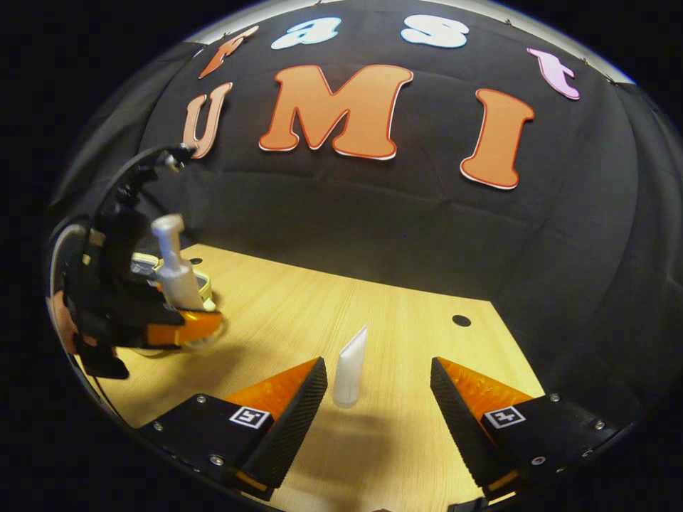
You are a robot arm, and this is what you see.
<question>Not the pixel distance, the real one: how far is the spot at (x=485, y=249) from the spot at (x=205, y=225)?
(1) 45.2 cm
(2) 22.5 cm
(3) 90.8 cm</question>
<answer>3</answer>
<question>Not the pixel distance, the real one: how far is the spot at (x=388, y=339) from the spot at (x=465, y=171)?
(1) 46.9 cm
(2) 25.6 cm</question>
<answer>1</answer>
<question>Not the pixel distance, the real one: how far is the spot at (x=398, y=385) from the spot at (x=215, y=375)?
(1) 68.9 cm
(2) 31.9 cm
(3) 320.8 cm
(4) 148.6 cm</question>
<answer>2</answer>
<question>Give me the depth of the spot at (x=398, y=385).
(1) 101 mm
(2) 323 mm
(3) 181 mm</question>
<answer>2</answer>
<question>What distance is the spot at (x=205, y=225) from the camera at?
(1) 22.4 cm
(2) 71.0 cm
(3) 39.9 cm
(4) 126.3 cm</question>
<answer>2</answer>
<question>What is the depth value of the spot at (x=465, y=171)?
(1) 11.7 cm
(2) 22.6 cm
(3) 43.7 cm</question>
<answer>3</answer>
